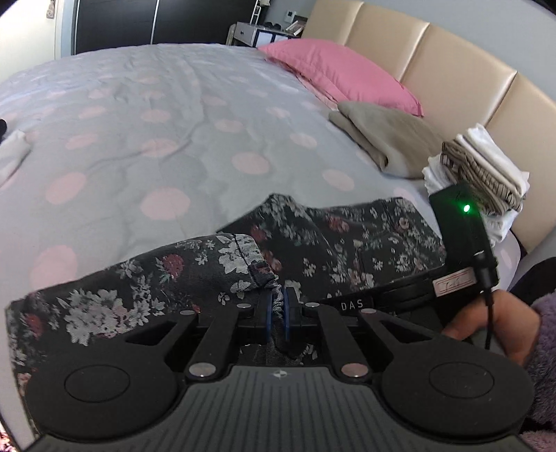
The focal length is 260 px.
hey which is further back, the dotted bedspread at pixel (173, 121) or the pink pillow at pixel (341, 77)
the pink pillow
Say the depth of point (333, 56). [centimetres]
about 89.4 cm
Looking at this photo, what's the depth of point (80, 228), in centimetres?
about 25.9 cm
